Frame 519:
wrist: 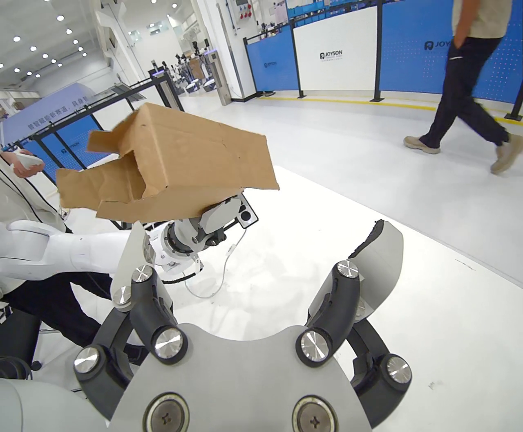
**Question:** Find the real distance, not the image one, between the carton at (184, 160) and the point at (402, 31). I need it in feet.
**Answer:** 9.8 feet

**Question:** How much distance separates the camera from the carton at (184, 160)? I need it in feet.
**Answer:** 0.5 feet

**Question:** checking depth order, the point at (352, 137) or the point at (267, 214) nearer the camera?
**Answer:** the point at (267, 214)

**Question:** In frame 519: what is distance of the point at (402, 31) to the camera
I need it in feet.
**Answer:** 5.8 feet

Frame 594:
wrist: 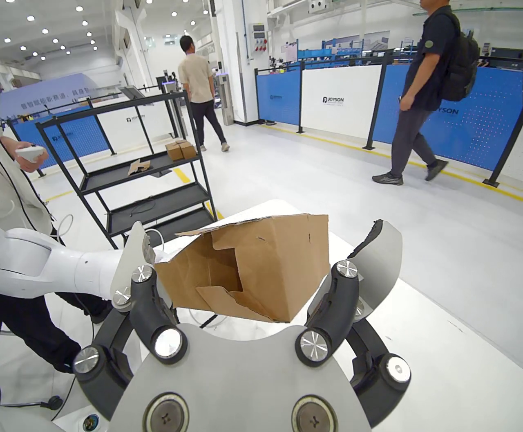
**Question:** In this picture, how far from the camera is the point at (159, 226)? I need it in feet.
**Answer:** 5.5 feet

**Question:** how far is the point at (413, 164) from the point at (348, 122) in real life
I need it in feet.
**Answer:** 3.6 feet

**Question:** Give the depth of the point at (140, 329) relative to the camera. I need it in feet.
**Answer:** 0.2 feet

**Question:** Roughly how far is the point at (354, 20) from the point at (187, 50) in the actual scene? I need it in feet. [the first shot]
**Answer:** 13.4 feet

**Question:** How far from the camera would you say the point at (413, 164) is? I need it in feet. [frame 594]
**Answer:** 7.1 feet

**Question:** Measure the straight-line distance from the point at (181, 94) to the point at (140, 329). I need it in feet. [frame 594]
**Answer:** 4.7 feet

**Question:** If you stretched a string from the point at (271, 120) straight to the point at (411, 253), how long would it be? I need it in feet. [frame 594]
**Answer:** 11.8 feet

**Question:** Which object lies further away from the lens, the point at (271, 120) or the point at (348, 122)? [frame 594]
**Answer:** the point at (271, 120)

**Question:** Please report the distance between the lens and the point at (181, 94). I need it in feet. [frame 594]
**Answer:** 3.9 feet

